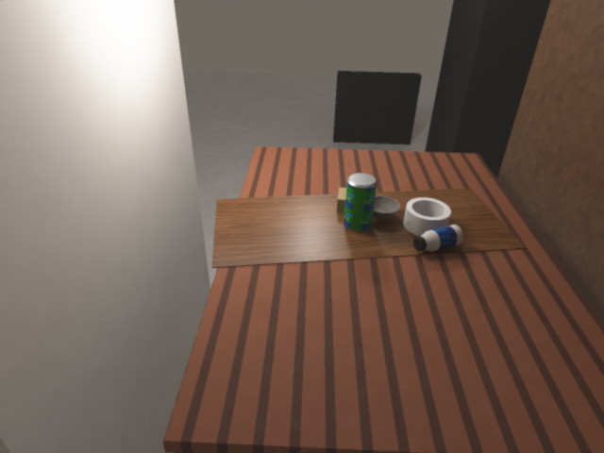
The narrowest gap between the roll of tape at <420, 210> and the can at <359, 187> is 7.8 cm.
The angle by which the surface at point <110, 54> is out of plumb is 0 degrees.
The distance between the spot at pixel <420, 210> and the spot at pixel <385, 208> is 8.5 cm.
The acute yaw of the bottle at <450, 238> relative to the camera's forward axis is 66 degrees.
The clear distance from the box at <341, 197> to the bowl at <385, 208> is 4.9 cm.
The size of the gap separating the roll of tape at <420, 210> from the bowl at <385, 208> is 1.6 cm.
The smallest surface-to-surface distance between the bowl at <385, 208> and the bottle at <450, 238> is 9.9 cm.
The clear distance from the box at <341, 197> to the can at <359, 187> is 2.3 cm.
